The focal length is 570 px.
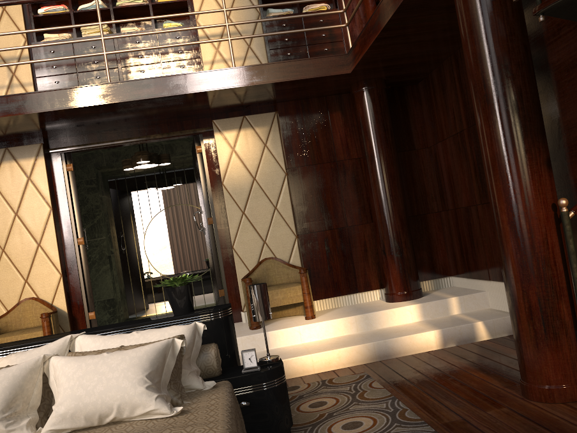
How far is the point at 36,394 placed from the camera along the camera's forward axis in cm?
219

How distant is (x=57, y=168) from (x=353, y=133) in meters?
2.70

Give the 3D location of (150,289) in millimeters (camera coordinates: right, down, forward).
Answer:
(-1681, 889, 6887)

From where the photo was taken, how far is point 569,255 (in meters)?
2.59

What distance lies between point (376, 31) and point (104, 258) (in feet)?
13.8

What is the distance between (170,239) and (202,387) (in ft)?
15.3

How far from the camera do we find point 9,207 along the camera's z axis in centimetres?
492

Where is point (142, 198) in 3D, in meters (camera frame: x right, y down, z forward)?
(-1.79, -0.21, 6.94)

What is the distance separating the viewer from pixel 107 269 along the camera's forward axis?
6.53 m

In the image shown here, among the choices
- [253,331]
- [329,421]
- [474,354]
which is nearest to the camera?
[329,421]

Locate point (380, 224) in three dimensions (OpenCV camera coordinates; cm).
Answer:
(80, 7, 488)

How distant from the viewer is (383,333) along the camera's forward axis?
426cm

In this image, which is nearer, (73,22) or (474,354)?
(474,354)

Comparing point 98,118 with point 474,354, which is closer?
point 474,354

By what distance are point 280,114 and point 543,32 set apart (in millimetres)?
2701

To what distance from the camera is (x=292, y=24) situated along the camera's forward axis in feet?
17.7

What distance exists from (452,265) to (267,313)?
2.87 metres

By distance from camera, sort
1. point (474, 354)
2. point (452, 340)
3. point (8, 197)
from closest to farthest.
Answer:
point (474, 354), point (452, 340), point (8, 197)

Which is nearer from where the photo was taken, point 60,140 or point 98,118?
point 98,118

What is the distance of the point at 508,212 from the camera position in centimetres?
271

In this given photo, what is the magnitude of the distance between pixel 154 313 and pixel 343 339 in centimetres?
330

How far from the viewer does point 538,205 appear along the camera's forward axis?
265cm

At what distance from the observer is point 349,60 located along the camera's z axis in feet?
15.0
